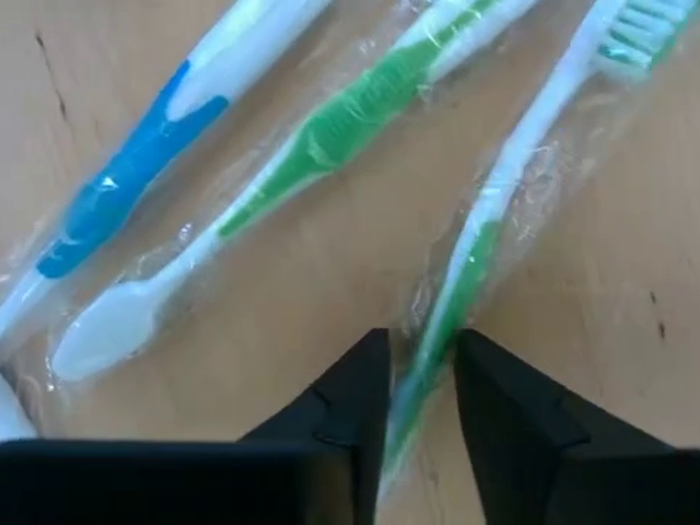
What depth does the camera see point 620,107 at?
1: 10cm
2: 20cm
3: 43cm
1
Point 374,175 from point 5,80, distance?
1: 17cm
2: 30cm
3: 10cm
3
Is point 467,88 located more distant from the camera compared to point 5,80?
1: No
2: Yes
1
